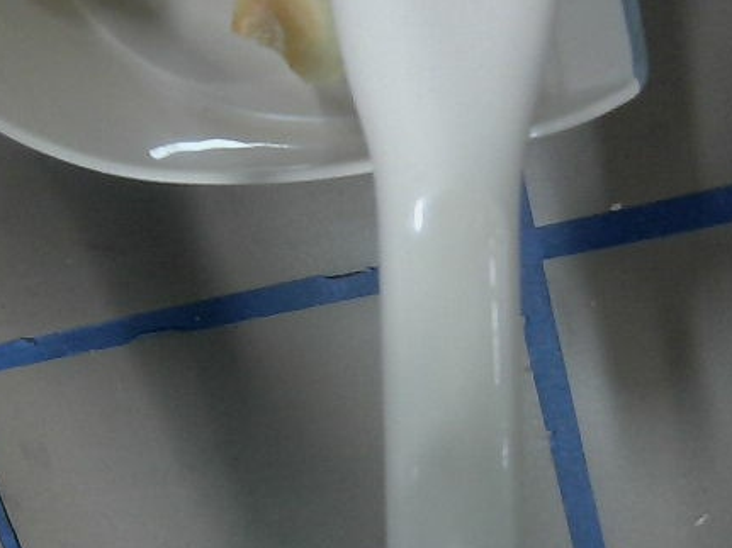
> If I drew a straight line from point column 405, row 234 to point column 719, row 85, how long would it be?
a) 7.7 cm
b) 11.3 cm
b
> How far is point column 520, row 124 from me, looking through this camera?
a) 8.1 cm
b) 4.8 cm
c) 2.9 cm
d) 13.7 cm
d
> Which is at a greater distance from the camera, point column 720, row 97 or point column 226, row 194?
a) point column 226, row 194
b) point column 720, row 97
a
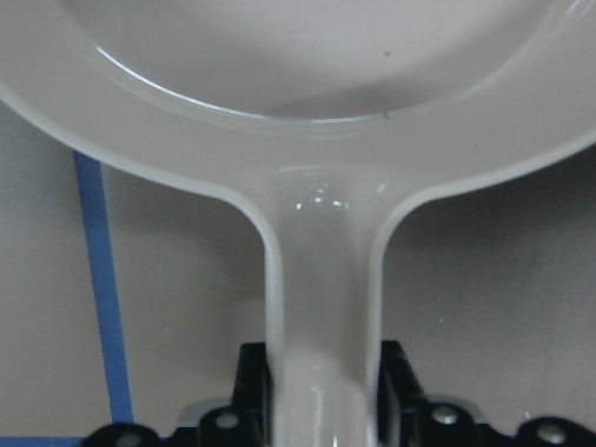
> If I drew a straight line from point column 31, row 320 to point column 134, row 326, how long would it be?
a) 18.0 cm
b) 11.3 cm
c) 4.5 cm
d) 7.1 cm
c
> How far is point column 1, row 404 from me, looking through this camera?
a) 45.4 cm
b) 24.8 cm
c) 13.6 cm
b
